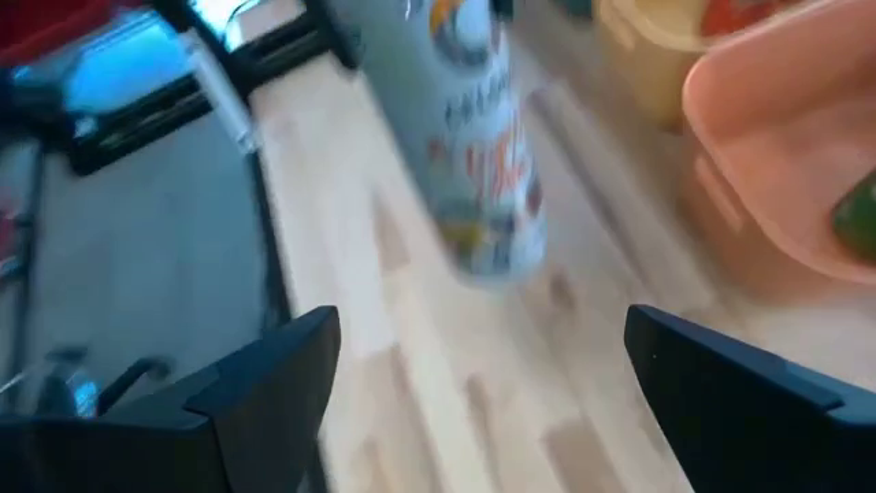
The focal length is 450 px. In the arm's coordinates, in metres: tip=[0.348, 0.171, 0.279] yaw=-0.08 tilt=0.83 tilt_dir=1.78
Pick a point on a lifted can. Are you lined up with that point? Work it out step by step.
Lifted can: pixel (479, 152)
Spot straight below the gripper: (568, 410)
Error right in the picture ~ -0.009 m
Error up in the picture ~ 0.080 m
Picture right, in the arm's axes = (cos(yaw), sin(yaw)) = (cos(-0.08), sin(-0.08)) = (0.997, -0.080)
Picture up, in the arm's axes = (-sin(yaw), cos(yaw)) = (0.080, 0.997)
Move = error right * picture right + error up * picture up = -0.009 * (0.997, -0.080) + 0.080 * (0.080, 0.997) = (-0.003, 0.080) m
Goal = tip + move = (0.348, 0.171) + (-0.003, 0.080) = (0.345, 0.251) m
Length of the move = sqrt((-0.003)**2 + 0.080**2) = 0.080 m
Lined up (within 0.02 m)? 0.080 >= 0.02, so no
